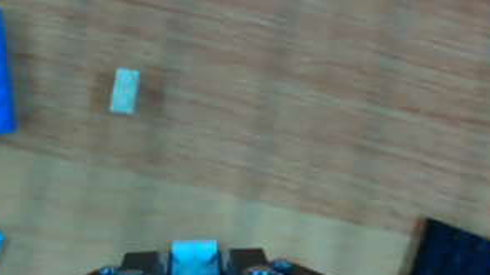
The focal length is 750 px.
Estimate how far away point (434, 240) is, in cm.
27.8
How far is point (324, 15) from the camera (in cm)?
28.9
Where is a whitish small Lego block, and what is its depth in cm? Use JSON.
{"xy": [129, 79], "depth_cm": 27.7}
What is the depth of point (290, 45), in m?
0.29
